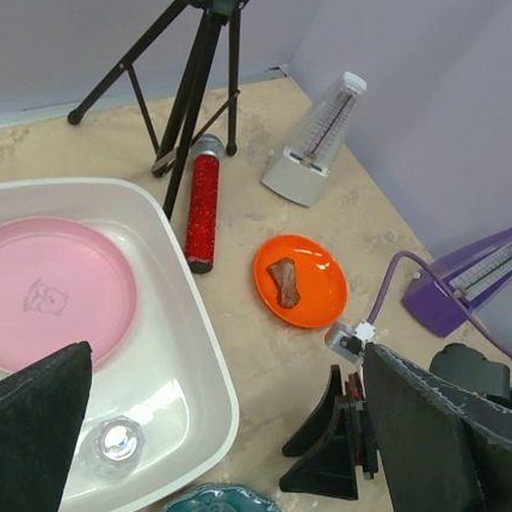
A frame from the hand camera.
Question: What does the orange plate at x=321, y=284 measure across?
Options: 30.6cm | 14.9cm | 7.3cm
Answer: 14.9cm

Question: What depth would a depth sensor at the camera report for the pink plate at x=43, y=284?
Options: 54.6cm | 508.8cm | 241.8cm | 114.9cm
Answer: 54.6cm

